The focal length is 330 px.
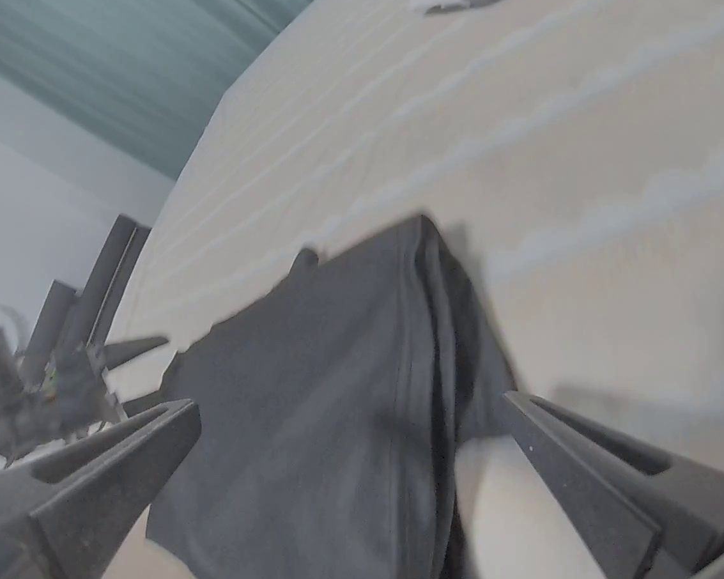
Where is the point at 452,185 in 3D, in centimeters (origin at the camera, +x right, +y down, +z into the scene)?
(5.2, -5.8, 17.8)

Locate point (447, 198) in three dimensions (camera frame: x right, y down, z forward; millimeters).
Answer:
(48, -50, 178)

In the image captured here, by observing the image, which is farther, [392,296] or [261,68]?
[261,68]

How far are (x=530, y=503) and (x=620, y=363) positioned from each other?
0.057 meters

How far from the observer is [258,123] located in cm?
54.3

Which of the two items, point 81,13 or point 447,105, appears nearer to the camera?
point 447,105

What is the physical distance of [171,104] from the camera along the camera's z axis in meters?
1.625

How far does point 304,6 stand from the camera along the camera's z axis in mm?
1113

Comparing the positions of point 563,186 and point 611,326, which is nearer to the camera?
point 611,326

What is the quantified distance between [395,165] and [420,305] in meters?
0.119

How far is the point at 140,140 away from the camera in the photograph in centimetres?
190.2

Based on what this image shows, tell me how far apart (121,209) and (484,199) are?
8.580 ft

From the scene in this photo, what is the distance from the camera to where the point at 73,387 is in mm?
251

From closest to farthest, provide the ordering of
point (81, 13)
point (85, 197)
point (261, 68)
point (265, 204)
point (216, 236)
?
point (265, 204)
point (216, 236)
point (261, 68)
point (81, 13)
point (85, 197)

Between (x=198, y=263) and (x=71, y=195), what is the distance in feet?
7.766

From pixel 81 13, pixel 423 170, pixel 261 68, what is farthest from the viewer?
pixel 81 13

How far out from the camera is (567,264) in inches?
4.81

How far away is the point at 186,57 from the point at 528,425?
6.595 ft

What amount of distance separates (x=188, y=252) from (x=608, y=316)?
56.3cm

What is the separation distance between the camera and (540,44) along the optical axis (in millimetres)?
161

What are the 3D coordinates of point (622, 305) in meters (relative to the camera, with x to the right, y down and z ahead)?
(0.094, 0.009, 0.103)

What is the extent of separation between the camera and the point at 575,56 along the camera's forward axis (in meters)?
0.141

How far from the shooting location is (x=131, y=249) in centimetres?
207.2
